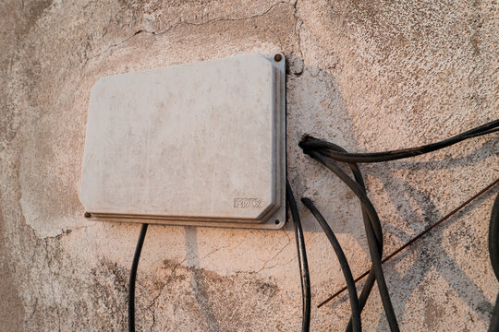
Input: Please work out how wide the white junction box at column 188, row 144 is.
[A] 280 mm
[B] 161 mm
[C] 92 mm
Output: [A]
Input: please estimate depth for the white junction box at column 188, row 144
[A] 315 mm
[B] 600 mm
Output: [B]
